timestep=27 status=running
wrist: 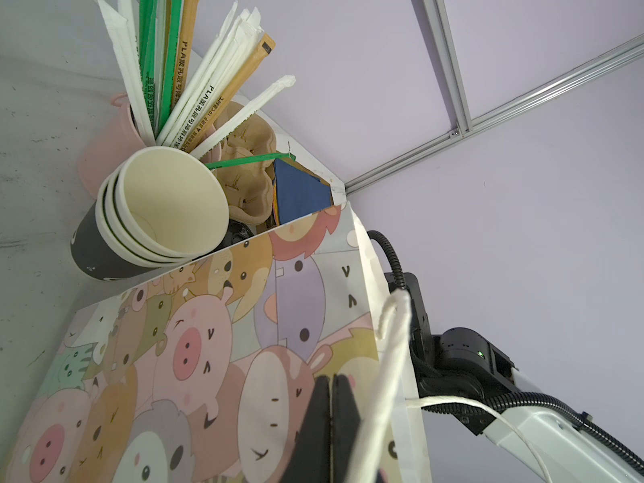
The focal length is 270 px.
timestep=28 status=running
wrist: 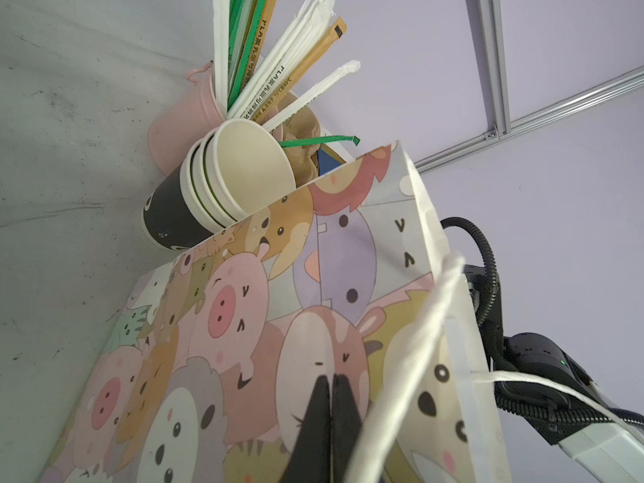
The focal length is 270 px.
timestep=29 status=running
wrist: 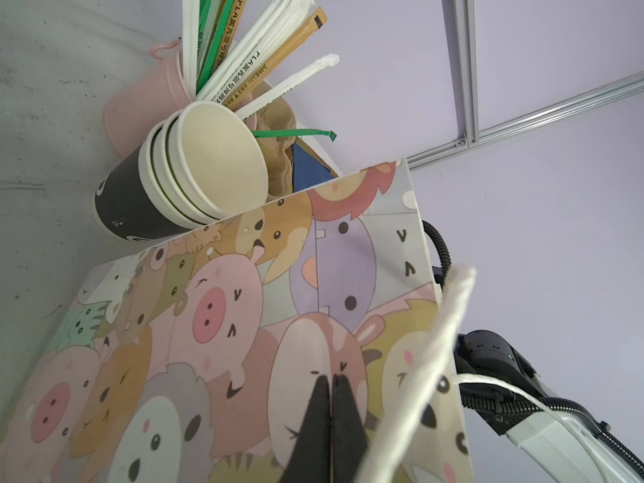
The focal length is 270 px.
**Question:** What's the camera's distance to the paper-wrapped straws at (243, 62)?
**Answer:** 10.7 inches

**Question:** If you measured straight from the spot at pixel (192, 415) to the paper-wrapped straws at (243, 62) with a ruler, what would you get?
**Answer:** 11.1 inches

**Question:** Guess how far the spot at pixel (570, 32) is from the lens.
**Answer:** 20.5 inches

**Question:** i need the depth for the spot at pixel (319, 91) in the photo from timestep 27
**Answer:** 24.6 inches

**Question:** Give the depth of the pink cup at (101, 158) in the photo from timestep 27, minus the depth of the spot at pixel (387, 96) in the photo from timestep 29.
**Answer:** -15.0 inches

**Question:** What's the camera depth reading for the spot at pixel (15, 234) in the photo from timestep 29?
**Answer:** 8.3 inches

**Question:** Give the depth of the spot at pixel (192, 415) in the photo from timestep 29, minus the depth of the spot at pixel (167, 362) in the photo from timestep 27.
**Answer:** -1.6 inches

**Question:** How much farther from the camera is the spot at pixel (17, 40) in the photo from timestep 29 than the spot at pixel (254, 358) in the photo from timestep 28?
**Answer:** 4.3 inches

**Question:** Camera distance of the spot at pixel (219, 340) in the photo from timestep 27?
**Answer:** 5.8 inches

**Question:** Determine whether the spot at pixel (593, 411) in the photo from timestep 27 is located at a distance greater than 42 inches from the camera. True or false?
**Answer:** false

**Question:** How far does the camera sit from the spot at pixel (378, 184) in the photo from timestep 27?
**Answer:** 35.5 inches

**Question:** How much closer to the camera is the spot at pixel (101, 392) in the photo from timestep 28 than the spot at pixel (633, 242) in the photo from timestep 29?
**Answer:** 13.8 inches

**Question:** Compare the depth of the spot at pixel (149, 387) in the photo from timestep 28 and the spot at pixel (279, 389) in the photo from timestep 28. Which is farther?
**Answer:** the spot at pixel (149, 387) in the photo from timestep 28

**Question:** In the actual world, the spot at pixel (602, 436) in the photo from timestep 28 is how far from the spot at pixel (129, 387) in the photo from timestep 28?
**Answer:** 14.7 inches

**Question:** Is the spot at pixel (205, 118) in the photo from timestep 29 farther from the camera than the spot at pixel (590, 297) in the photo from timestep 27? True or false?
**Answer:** false

